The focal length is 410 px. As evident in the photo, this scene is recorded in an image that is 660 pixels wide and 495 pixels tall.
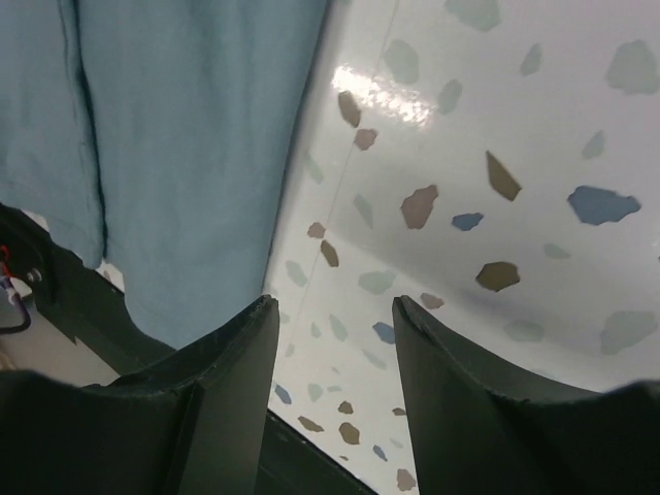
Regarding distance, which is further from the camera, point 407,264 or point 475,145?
point 407,264

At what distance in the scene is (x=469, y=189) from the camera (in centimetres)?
14.4

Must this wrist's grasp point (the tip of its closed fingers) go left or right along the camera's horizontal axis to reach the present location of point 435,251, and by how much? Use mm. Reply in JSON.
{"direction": "right", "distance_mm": 40}

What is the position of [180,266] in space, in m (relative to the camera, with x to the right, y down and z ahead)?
(-0.098, 0.008, 0.251)

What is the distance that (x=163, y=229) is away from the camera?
248 millimetres

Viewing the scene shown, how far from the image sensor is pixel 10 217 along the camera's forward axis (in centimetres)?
36.2

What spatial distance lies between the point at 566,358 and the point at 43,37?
0.318 meters

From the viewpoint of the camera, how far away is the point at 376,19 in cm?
13.6

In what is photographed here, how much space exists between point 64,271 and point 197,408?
364 mm

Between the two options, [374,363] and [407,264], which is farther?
[374,363]

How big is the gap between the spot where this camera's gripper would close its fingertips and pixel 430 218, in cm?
4.9

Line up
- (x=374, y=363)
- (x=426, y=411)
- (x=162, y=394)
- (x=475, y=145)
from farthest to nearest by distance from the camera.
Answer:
(x=374, y=363), (x=475, y=145), (x=426, y=411), (x=162, y=394)

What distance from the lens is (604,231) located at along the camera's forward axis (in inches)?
4.99

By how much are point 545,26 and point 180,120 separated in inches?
6.47

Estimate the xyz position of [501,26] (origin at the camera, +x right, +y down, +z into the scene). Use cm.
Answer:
(4.8, -6.7, 11.8)

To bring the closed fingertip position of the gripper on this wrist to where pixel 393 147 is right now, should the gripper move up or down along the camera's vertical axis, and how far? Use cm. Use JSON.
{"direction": "up", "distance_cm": 5.8}

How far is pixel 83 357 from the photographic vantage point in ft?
1.370

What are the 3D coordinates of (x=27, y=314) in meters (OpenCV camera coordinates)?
(-0.348, 0.067, 0.448)

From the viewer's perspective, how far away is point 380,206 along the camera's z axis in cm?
16.6

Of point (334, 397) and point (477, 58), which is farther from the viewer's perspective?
point (334, 397)

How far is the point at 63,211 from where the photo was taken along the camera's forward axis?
301mm

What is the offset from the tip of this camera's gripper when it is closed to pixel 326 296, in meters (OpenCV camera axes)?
(-0.005, 0.003, 0.054)

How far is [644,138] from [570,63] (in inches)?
1.15

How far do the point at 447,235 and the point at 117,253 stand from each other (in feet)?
0.803

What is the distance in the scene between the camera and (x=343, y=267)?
0.190 metres

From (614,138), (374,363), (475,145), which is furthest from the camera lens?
(374,363)

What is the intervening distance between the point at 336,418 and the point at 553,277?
15.6cm
